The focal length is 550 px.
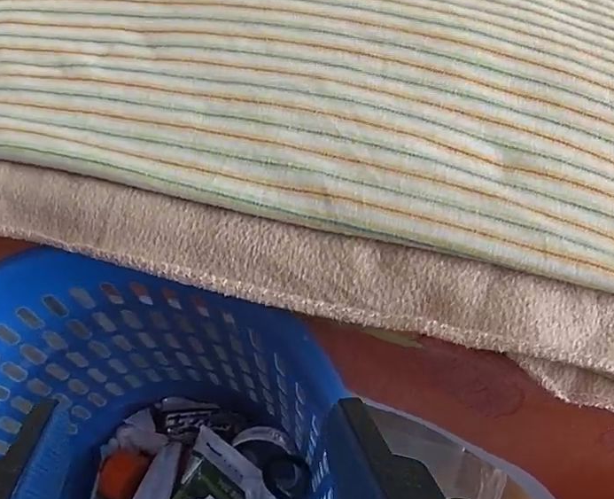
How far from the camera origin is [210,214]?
7.38 inches

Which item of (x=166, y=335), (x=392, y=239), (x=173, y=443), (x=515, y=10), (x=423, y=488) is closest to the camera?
(x=423, y=488)

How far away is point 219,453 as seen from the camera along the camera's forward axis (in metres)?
0.387

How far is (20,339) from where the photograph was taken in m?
0.283

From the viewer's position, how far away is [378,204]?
0.179m

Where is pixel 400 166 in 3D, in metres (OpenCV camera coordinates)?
(0.034, -0.029, 0.189)

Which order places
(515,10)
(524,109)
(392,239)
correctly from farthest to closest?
(515,10), (524,109), (392,239)

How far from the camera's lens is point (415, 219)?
17.5cm

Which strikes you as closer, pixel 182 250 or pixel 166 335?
pixel 182 250

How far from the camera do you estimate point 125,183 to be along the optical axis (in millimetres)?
191

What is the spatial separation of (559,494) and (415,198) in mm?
224

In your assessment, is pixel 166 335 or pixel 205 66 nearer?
pixel 205 66

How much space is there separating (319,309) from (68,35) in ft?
0.614

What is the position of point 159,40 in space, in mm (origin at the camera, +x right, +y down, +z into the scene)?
(-64, -97, 230)

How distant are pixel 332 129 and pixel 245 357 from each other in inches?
6.23

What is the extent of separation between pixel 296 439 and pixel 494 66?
268 millimetres

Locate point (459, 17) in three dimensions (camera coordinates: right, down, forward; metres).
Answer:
(0.071, -0.102, 0.222)

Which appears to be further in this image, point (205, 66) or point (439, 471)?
point (439, 471)

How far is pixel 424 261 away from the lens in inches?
6.87

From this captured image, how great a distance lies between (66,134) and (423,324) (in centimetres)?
15.5

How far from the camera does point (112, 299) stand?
0.289 meters

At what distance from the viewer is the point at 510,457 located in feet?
0.938

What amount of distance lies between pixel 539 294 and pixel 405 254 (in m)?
0.047
